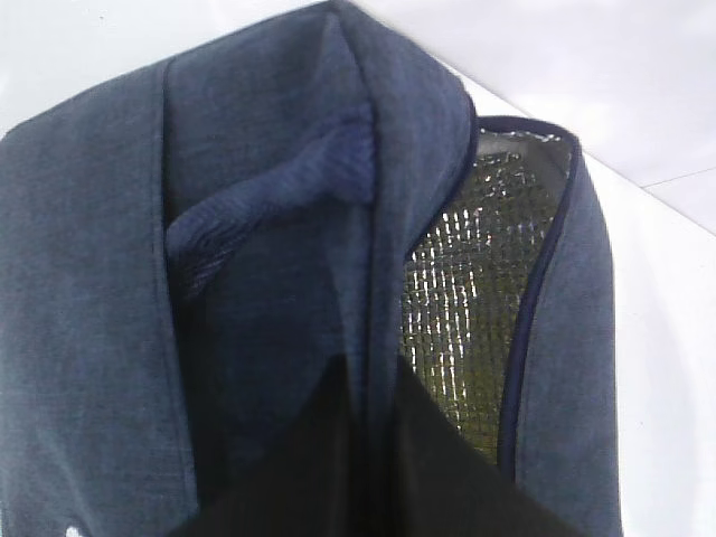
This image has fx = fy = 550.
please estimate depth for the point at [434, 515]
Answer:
The point at [434, 515] sits about 6.4 cm away.
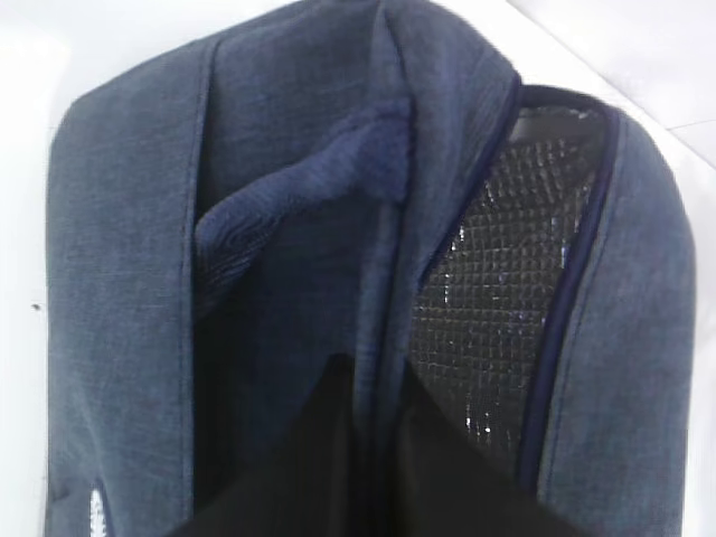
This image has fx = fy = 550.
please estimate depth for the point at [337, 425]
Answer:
The point at [337, 425] sits about 8.6 cm away.
